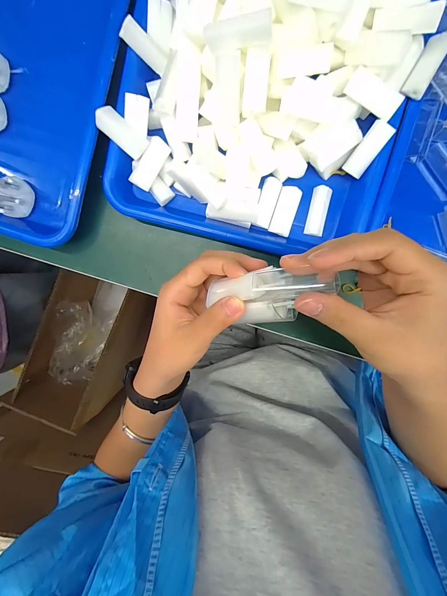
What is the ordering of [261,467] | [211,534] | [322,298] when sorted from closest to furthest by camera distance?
[322,298] → [211,534] → [261,467]

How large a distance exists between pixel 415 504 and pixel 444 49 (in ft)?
1.168

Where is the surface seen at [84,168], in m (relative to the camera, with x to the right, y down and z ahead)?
(-0.130, -0.121, 0.263)

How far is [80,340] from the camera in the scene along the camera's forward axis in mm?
706

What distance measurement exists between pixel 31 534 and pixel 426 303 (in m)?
0.329

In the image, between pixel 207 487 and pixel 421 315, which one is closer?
pixel 421 315

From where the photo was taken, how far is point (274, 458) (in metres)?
0.252

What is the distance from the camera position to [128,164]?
0.268 m

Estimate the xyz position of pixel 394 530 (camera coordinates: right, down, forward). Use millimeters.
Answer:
(118, 160, 193)

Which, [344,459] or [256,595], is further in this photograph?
[344,459]

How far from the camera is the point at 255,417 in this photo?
1.141 ft

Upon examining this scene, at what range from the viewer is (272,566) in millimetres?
181

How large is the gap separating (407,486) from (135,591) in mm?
204

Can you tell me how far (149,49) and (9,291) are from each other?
533 millimetres

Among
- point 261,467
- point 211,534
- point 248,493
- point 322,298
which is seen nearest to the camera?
point 322,298

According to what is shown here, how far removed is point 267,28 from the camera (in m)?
0.198

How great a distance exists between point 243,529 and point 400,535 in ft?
0.346

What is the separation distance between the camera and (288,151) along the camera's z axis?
25.9 centimetres

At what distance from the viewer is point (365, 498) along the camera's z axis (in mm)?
218

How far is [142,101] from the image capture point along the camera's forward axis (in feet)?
0.822

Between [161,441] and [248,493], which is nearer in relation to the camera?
[248,493]

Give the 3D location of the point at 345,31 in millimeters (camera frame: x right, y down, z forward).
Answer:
(90, -197, 209)

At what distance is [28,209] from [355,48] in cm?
32.8
